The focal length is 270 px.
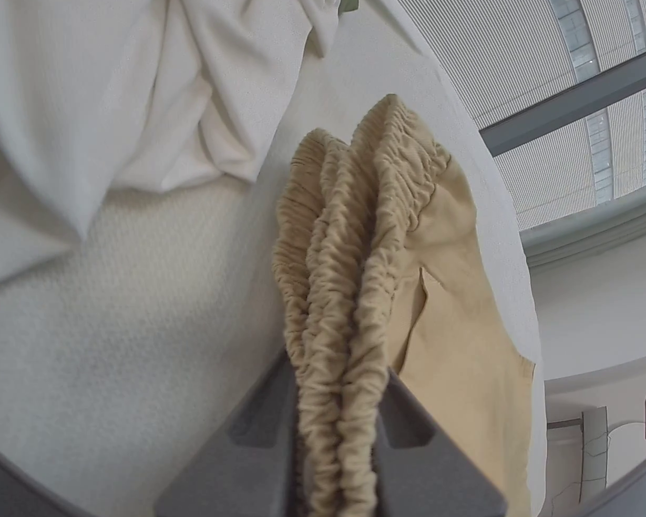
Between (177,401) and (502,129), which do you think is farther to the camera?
(502,129)

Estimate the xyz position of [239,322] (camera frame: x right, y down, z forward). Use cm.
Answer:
(-2.6, 2.0, 8.3)

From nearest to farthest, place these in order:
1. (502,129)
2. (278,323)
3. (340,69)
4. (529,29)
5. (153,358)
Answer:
(153,358)
(278,323)
(340,69)
(529,29)
(502,129)

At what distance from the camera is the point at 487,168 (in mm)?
705

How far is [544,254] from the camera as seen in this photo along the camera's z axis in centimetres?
145.4

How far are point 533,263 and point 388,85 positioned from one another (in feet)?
6.195

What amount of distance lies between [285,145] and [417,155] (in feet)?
0.192

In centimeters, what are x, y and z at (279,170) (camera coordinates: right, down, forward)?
(-1.8, -3.6, 10.5)

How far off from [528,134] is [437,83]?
91.3 centimetres

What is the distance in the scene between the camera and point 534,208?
1337 millimetres

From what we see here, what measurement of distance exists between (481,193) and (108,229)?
49.5 centimetres

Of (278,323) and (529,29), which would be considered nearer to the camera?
(278,323)

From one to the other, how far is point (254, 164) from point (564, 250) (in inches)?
80.06

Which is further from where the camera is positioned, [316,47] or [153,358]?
[316,47]

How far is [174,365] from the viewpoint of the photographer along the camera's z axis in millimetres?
66

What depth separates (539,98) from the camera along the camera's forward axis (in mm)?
943

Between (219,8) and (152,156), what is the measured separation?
0.160ft

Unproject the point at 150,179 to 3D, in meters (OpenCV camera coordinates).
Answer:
(-0.046, -0.019, 0.063)

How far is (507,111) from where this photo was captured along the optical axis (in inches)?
41.00

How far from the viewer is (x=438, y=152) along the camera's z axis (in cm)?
8.6

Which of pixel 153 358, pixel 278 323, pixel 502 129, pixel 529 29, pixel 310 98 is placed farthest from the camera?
pixel 502 129

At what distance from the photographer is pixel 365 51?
20.7cm

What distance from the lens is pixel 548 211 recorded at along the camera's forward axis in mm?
1326
